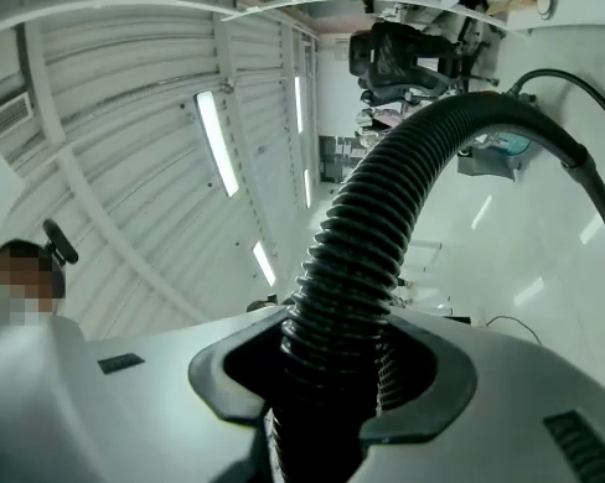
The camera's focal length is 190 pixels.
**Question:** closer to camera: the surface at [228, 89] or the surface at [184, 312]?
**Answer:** The surface at [228, 89].

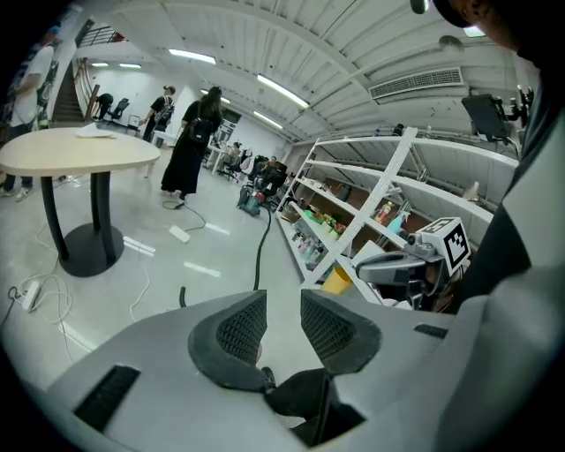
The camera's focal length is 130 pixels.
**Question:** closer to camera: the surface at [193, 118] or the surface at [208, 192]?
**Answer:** The surface at [193, 118].

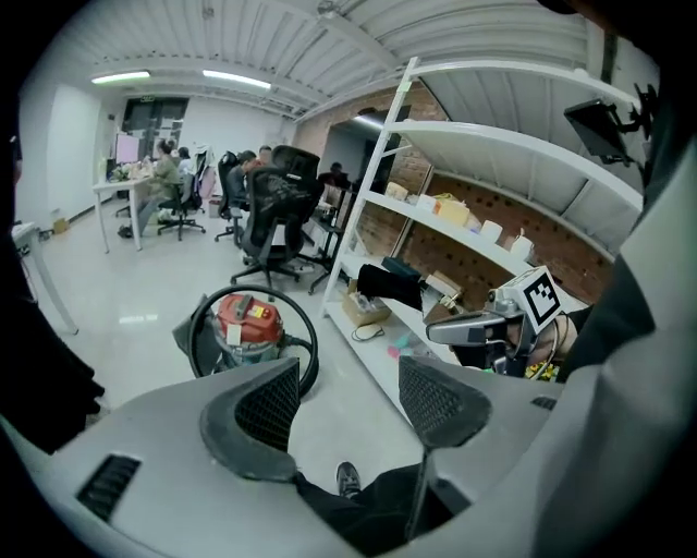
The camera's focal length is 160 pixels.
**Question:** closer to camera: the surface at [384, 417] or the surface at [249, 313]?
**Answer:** The surface at [249, 313].

